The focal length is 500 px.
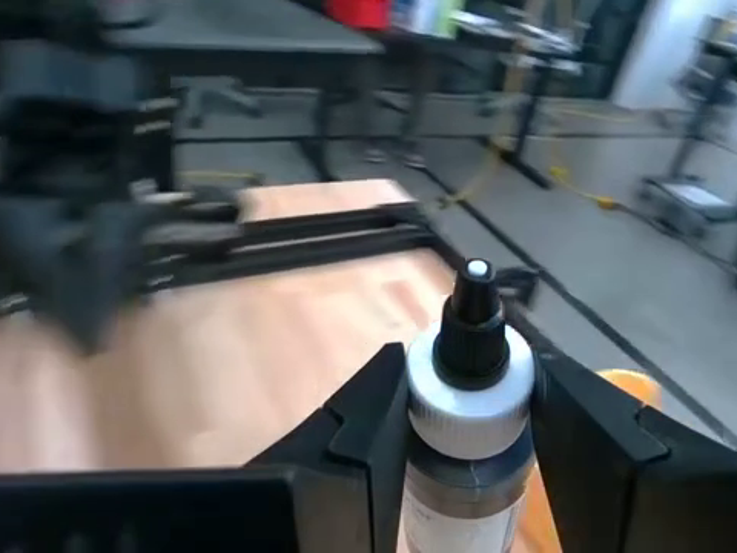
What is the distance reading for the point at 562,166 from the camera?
11.053 feet

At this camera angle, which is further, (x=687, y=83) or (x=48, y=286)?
(x=687, y=83)

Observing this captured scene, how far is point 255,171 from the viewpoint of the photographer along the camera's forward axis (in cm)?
260.9

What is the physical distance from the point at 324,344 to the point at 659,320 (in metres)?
2.10

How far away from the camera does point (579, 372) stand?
0.08 metres

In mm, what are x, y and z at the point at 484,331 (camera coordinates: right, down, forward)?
(21, 10, 87)

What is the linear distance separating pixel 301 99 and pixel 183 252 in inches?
140.65

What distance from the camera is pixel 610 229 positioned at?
2.73 meters

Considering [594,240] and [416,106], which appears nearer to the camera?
[594,240]

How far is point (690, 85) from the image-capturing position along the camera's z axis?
3.79 meters

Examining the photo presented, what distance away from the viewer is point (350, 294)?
1.755 feet

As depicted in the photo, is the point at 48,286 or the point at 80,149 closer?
the point at 48,286

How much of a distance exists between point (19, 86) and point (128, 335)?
0.24m

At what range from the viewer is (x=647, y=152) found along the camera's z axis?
3938mm

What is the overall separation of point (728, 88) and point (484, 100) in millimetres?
1828

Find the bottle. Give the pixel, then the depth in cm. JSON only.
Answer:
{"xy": [465, 403], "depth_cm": 9.1}

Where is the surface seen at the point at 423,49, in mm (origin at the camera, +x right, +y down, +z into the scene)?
(283, -1152, 2504)

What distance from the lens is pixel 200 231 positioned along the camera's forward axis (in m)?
0.32
